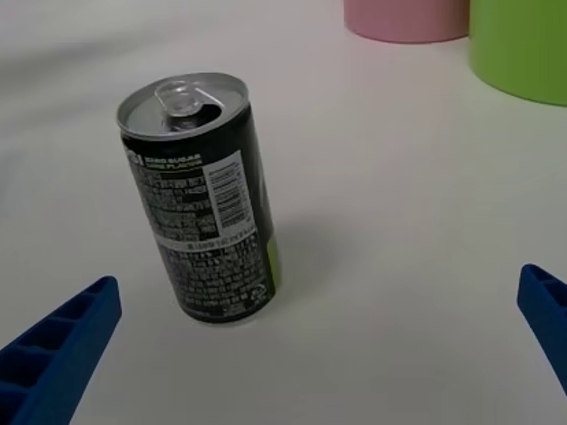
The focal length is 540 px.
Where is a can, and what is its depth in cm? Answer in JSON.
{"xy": [195, 162], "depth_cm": 19.6}
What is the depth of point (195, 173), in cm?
19.8
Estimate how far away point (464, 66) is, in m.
0.452
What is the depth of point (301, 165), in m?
0.350
